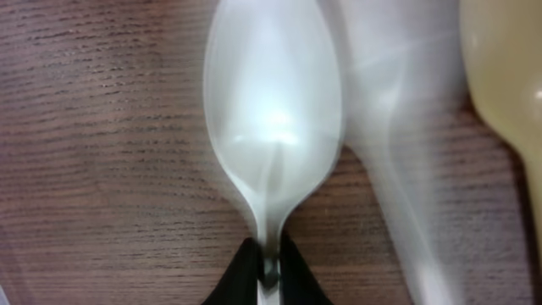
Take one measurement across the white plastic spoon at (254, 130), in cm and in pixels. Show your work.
Actual span ≈ 4.1 cm
Edges: (208, 130), (342, 130)
Apparent span = 342 − 208 = 134 px
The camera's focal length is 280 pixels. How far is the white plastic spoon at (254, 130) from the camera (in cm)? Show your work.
Depth = focal length × actual span ÷ apparent span = 280 × 4.1 ÷ 134 = 8.6 cm
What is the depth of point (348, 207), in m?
0.091
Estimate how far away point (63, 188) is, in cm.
9.8
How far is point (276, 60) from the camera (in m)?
0.079
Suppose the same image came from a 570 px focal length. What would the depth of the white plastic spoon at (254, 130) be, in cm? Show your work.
Depth = focal length × actual span ÷ apparent span = 570 × 4.1 ÷ 134 = 17.4 cm
